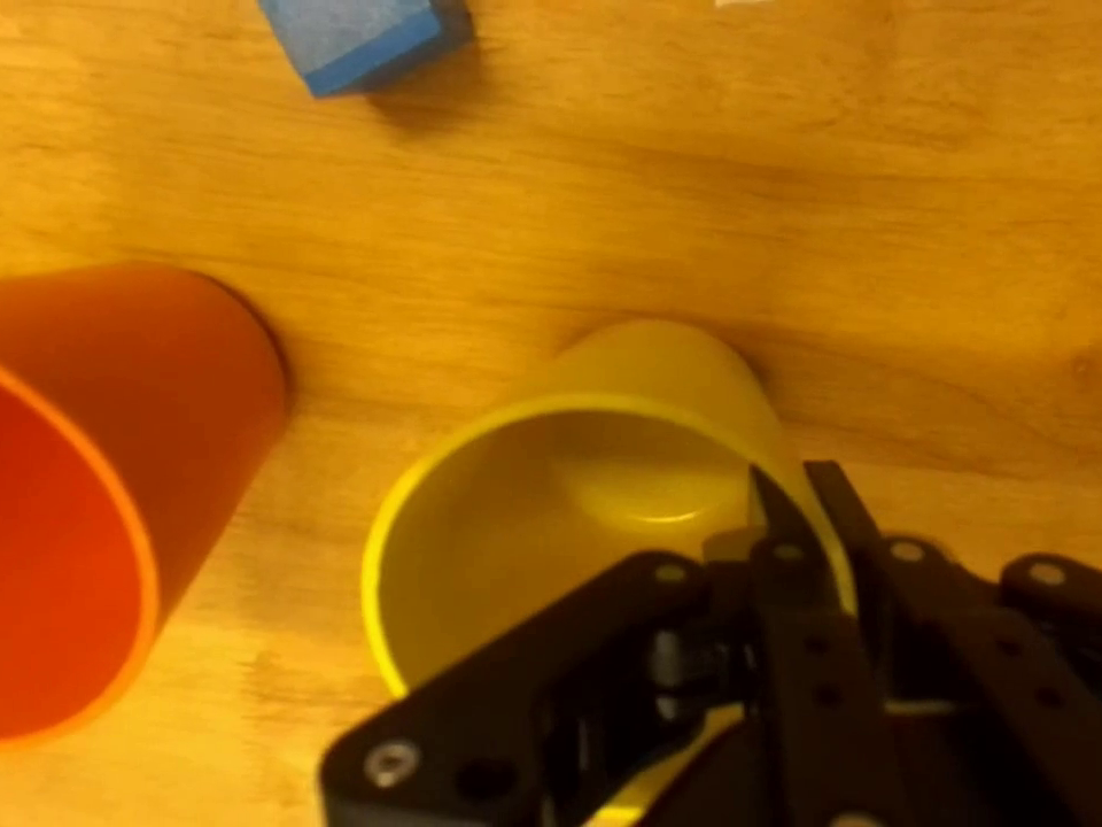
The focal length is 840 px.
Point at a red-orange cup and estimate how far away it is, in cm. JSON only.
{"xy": [93, 377], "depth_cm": 13.2}
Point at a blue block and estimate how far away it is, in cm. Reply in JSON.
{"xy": [354, 41], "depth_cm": 15.1}
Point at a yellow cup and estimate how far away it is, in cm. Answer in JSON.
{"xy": [594, 474], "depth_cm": 21.2}
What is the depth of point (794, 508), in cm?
14.3
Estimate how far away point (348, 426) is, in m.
0.212
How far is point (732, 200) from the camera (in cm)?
19.1
